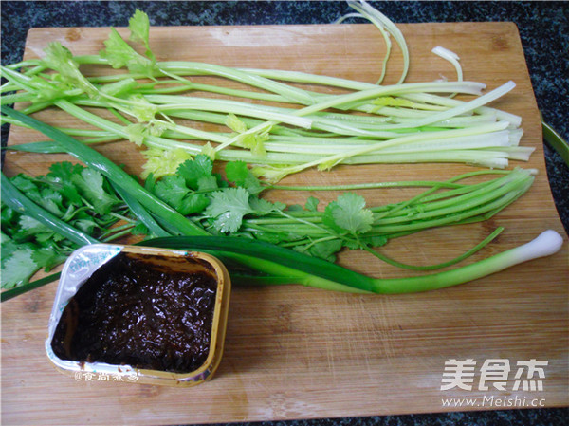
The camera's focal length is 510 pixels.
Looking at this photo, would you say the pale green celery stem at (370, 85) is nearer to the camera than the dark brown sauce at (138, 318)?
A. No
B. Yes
A
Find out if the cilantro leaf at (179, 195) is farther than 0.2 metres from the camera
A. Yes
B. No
A
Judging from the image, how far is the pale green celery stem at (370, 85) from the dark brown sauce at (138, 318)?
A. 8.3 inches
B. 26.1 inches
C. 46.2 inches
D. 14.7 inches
A
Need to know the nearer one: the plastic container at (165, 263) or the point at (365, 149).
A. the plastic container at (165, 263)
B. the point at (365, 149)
A
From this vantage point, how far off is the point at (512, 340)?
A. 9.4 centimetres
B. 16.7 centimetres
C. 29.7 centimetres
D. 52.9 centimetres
C
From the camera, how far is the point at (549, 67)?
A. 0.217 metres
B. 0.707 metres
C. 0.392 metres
C
